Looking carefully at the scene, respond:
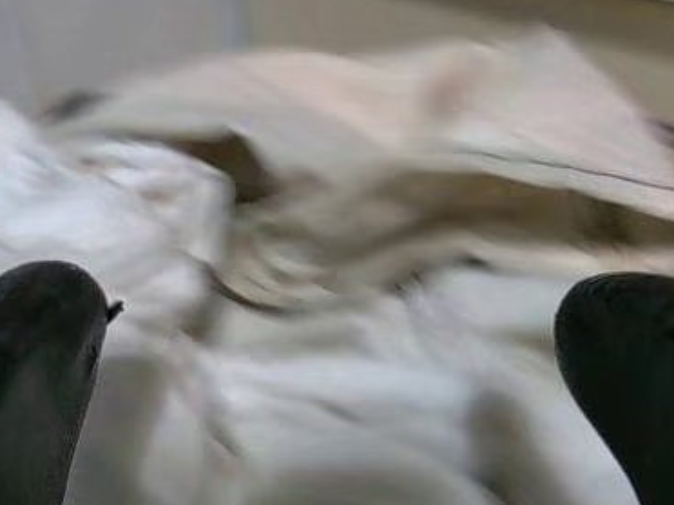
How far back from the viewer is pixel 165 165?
183mm

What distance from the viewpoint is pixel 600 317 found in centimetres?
9.7

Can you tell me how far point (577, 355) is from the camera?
0.343ft

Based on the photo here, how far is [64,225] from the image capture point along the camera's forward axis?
17.0 cm

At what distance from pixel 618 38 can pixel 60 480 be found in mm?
321

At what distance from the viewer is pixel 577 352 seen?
0.104 m

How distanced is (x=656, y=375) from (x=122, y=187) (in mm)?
128

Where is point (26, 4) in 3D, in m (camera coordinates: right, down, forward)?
(-0.198, -0.158, 0.450)

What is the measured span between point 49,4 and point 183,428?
0.410 meters

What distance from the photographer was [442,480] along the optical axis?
5.00 inches

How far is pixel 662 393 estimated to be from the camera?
0.087m

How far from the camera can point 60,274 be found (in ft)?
0.303

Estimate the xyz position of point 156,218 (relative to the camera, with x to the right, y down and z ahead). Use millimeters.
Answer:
(-43, -8, 170)

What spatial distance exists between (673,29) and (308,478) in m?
0.270

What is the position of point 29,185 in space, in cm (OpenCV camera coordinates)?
(-7.4, -1.6, 17.1)

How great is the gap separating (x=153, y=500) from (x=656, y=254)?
0.131 meters

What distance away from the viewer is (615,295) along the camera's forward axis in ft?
0.307

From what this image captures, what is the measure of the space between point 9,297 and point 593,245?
0.426 ft
